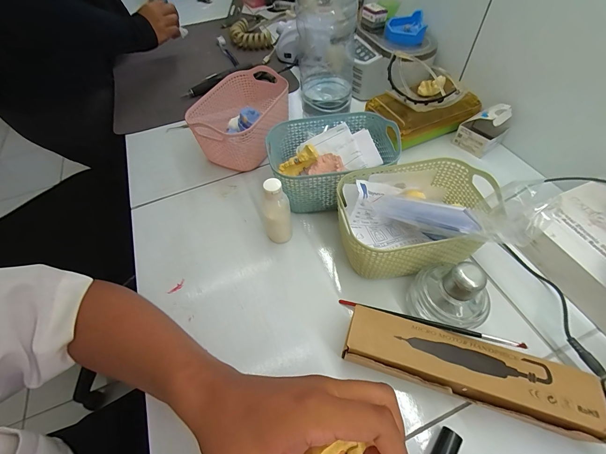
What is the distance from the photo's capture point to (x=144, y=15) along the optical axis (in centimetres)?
61.4

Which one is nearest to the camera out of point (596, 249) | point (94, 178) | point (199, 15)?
point (596, 249)

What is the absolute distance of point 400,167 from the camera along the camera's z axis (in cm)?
35.1

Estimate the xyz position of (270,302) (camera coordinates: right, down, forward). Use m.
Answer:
(-0.039, 0.091, 0.345)

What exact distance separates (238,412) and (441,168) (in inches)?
13.36

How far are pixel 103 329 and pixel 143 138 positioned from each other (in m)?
0.422

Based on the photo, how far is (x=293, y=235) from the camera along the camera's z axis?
397 mm

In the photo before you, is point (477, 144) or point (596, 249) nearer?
point (596, 249)

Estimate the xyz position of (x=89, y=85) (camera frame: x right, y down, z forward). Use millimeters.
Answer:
(-484, -321, 649)

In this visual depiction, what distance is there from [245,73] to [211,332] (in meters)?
0.425

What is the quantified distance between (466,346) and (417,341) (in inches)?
1.73

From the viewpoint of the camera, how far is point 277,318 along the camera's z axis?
333mm

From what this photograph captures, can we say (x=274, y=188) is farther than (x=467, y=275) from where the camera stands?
Yes

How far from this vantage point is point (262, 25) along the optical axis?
0.824 meters

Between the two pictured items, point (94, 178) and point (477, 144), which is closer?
point (477, 144)

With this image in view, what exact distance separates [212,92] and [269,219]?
0.272m

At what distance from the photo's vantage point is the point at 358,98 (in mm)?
572

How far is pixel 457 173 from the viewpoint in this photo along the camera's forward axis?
14.10 inches

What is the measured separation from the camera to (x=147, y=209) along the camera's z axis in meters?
0.447

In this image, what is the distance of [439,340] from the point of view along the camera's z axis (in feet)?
0.894

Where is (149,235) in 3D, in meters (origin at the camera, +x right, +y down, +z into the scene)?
(-0.225, 0.012, 0.419)

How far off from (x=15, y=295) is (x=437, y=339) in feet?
1.234

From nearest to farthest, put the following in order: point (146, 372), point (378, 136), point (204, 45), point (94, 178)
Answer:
point (146, 372), point (378, 136), point (204, 45), point (94, 178)
